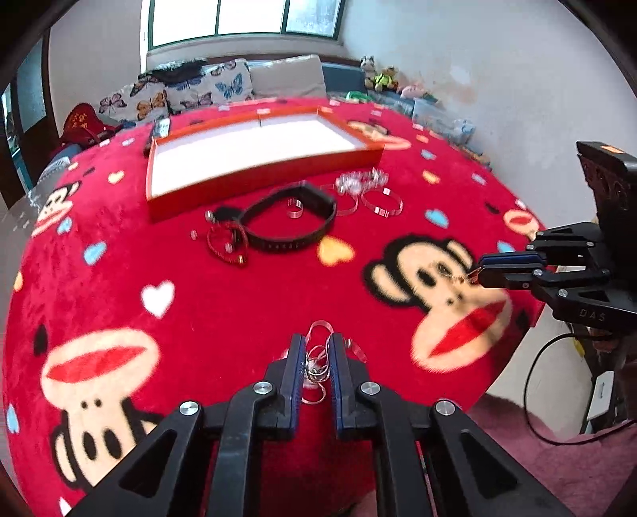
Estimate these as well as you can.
1. Camera distance of the red monkey blanket at (198, 302)?
1: 3.4 in
2: 1.8 in
3: 11.9 in
4: 6.3 in
4
2. depth of the orange tray at (258, 175)
1: 3.3 in
2: 9.4 in
3: 5.6 in
2
3. Tell me the distance between the camera and the point at (336, 114).
1: 18.3 in
2: 64.4 in
3: 9.8 in
4: 34.3 in
1
4. Between the point at (336, 114) and the red monkey blanket at (198, 302), how far is it?
1: 40.7 in
2: 20.0 in
2
5. Depth estimate for the point at (191, 133), please.
1: 11.9 in
2: 5.3 in
3: 7.9 in
4: 3.5 in
1
6. depth check: the point at (501, 170) vs the point at (368, 329), which is farther
1: the point at (368, 329)
2: the point at (501, 170)
2
